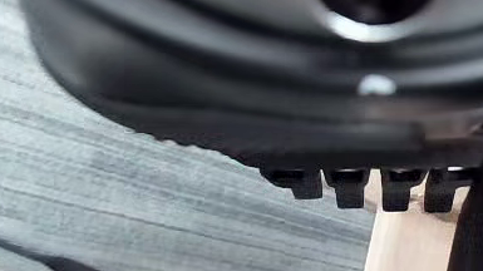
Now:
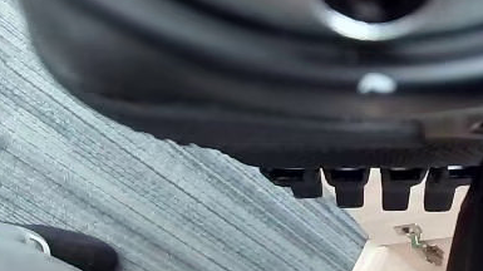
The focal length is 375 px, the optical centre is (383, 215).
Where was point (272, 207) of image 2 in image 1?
[266, 207]
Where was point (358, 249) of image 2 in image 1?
[371, 214]
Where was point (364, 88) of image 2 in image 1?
moved
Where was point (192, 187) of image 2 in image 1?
[174, 219]
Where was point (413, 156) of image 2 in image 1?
on the gripper
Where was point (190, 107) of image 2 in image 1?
on the gripper
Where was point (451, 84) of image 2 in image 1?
on the gripper
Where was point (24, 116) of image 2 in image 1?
out of view
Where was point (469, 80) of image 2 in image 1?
on the gripper
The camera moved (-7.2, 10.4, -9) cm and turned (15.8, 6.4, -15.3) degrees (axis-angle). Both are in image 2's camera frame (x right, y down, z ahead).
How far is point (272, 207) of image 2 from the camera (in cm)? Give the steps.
Match in image 1: (266, 207)
Lens distortion: small
Corrected for the turn = (266, 207) rotated by (-15.8, -6.4, 15.3) degrees = (208, 274)
Shift in y = 274 - 207 = 67 px
Pixels from centre = 274 - 215 = 59 px
Depth = (focal length * move down - pixels from centre * move ahead) / shift = (375 * 10.4 - 59 * (-9)) / 67 = (3900 - (-531)) / 67 = 4431 / 67 = 66.1 cm
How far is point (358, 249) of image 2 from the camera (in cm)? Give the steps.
Match in image 1: (371, 214)
Lens distortion: small
Corrected for the turn = (371, 214) rotated by (-15.8, -6.4, 15.3) degrees = (314, 310)
Shift in y = 310 - 249 = 61 px
Pixels from centre = 310 - 215 = 95 px
Depth = (focal length * move down - pixels from centre * move ahead) / shift = (375 * 10.4 - 95 * (-9)) / 61 = (3900 - (-855)) / 61 = 4755 / 61 = 78.0 cm
